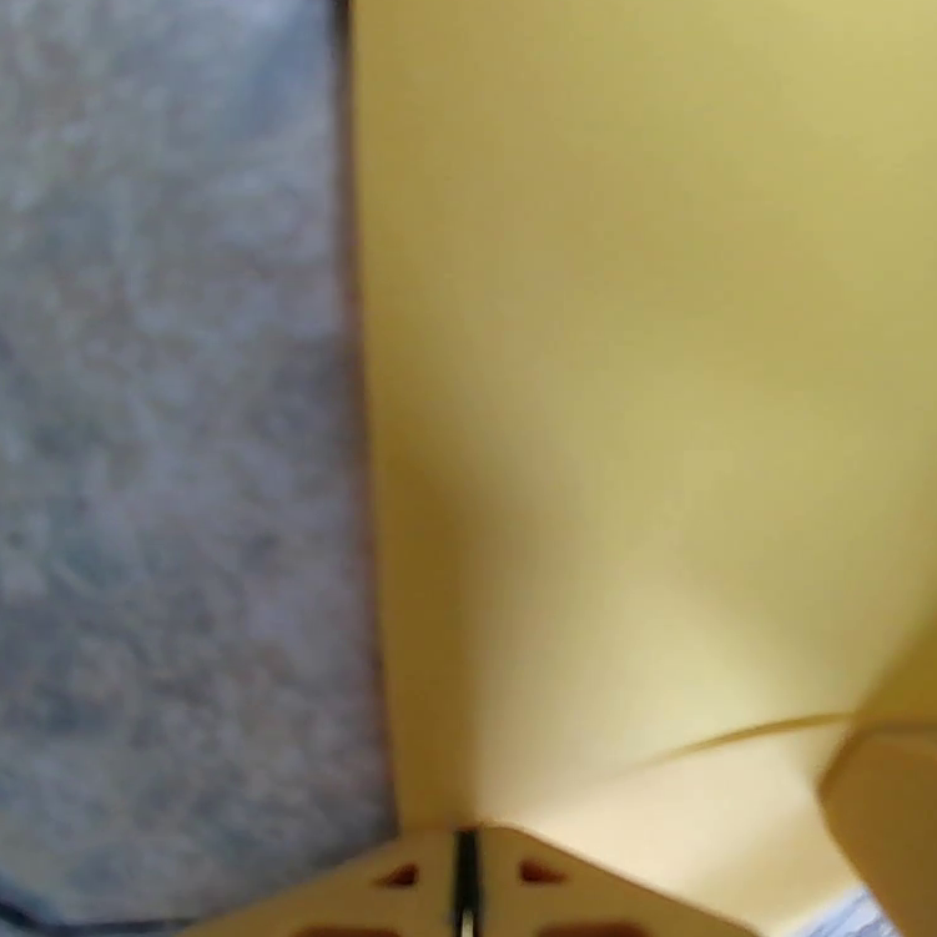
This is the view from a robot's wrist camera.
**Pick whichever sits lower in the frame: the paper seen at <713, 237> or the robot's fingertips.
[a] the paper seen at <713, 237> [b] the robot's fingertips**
[b]

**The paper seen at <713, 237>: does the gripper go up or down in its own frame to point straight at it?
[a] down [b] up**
[b]

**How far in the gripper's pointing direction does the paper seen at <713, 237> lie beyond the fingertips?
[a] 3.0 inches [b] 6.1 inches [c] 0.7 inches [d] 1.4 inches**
[c]

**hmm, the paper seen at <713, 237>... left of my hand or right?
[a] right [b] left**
[a]

